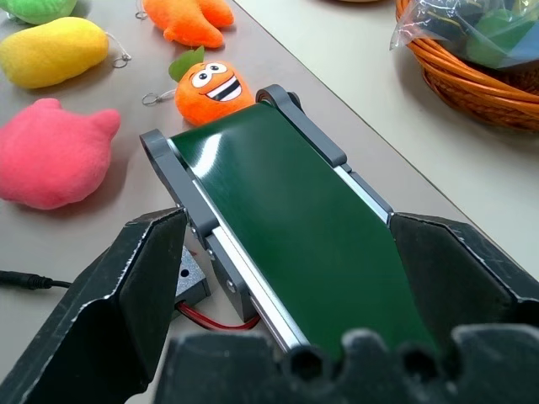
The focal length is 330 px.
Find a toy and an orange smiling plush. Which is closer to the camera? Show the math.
Toy: pixel (55, 149), depth ≈ 24.5 cm
Orange smiling plush: pixel (212, 92), depth ≈ 29.4 cm
Depths: 24.5 < 29.4
Closer: toy
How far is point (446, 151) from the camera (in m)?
0.319
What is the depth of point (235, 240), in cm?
18.6
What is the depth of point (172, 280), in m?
0.086
